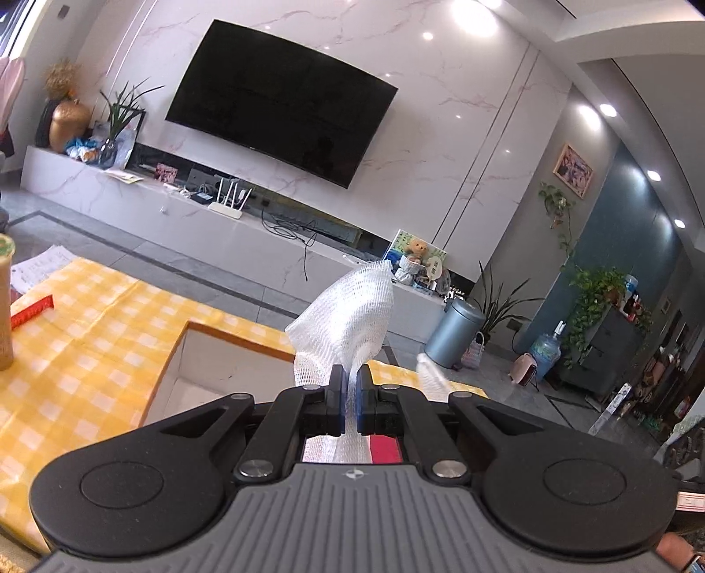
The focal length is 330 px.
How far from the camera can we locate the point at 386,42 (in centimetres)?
149.2

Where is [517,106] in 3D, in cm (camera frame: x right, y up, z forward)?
(107.7, 124.7, 172.6)

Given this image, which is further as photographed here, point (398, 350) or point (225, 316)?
point (398, 350)

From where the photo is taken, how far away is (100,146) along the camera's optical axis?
1.351m

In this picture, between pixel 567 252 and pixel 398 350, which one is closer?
pixel 398 350

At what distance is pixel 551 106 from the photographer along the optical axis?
173.6 centimetres

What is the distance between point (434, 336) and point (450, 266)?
50.4 cm

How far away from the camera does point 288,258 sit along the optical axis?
5.592 ft

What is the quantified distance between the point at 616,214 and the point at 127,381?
325.9 cm

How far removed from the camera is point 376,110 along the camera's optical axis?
1577 mm

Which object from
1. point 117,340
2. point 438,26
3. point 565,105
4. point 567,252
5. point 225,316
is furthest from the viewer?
point 567,252

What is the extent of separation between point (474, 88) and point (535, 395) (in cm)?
215.4

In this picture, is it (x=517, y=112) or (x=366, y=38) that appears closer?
(x=366, y=38)

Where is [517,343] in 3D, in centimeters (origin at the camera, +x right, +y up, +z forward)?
(135.1, -40.3, 249.1)

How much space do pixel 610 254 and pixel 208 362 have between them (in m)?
3.166

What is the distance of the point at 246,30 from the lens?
4.196 feet

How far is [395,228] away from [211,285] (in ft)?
3.670

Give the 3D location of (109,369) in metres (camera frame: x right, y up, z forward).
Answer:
(-0.347, -0.106, 0.363)

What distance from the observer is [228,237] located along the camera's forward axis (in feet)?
5.285

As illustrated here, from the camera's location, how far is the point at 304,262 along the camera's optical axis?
5.662 ft

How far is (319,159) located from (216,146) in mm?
608

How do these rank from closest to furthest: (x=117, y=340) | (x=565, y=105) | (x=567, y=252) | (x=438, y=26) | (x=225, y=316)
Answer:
1. (x=117, y=340)
2. (x=225, y=316)
3. (x=438, y=26)
4. (x=565, y=105)
5. (x=567, y=252)

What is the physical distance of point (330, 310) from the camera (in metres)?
0.145
